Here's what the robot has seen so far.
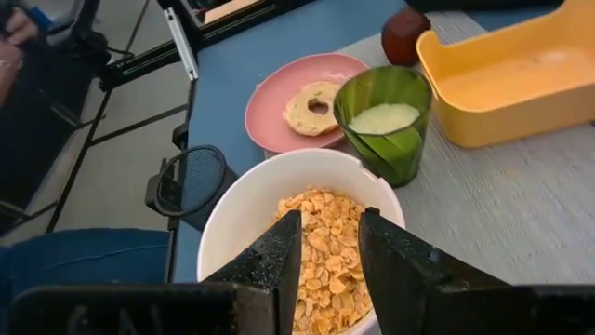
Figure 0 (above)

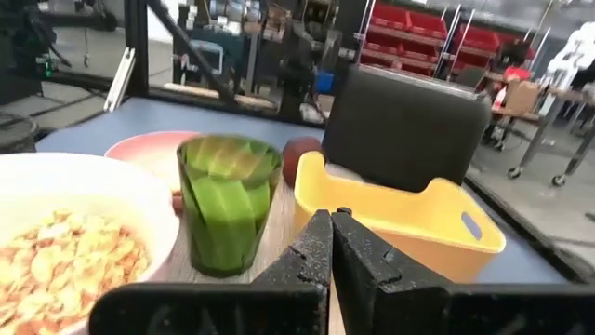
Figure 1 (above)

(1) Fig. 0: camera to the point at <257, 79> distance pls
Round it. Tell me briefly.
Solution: 22 inches, roughly.
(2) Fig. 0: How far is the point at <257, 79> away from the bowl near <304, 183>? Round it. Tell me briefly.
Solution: Approximately 12 inches.
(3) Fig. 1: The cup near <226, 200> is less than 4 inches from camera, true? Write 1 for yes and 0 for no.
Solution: 0
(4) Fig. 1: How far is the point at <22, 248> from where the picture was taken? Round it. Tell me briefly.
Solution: Roughly 7 inches from the viewpoint.
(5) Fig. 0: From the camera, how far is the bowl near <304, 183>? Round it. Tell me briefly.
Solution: The camera is 12 inches from the bowl near <304, 183>.
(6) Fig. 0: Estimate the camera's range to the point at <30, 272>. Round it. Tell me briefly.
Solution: It's 22 inches away.
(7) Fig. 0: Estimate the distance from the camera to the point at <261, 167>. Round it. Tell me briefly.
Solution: Somewhere near 12 inches.
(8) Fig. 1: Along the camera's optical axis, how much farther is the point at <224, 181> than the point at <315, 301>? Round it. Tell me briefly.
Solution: 7 inches farther.
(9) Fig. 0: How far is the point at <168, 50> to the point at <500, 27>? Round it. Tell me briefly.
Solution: I'd say 26 inches.
